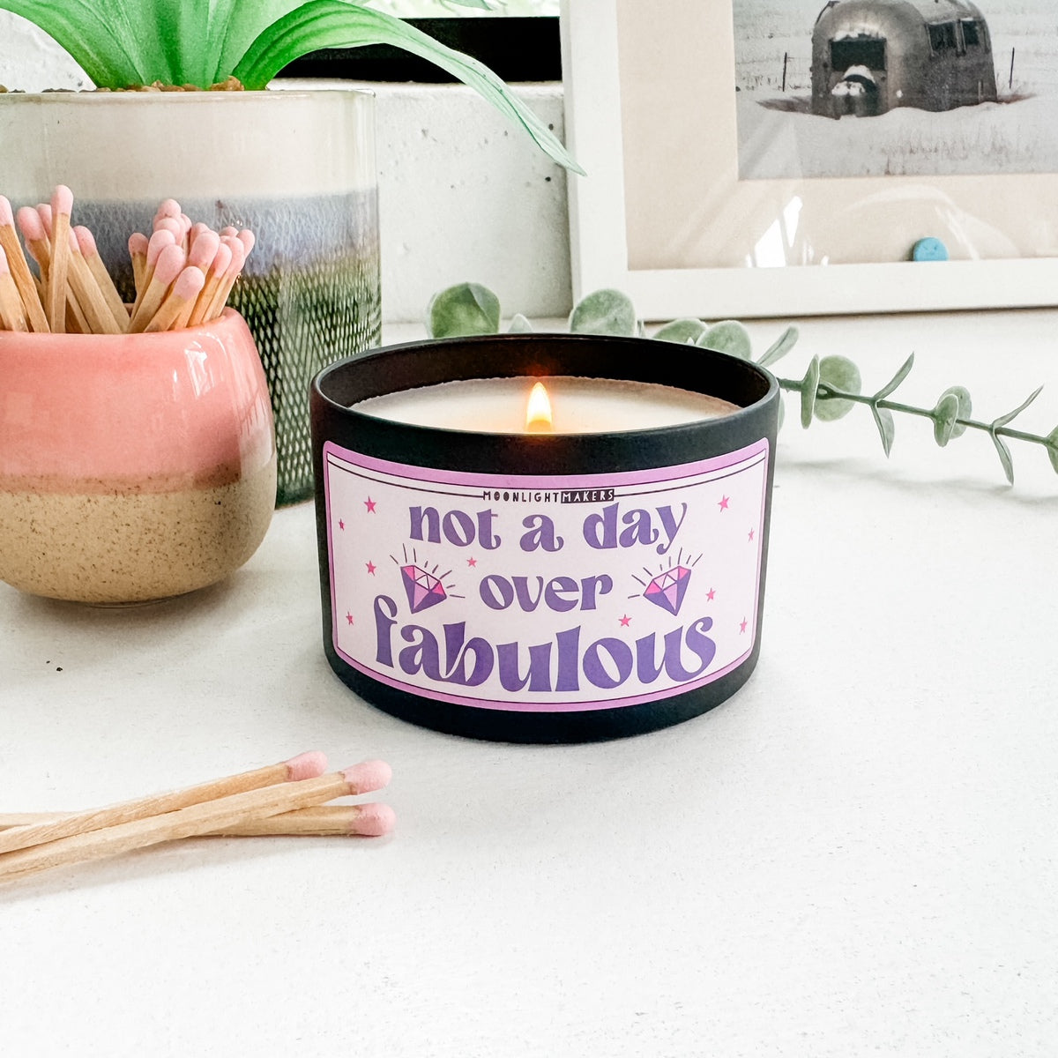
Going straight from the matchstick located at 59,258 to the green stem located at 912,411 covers 20.0cm.
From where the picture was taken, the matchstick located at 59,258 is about 34.6cm away.
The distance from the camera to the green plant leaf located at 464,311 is 43.8cm.
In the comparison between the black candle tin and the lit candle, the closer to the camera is the black candle tin.
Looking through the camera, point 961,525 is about 41.9cm away.
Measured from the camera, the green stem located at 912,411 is 43.4cm away.
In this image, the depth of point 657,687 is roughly 31.8cm.
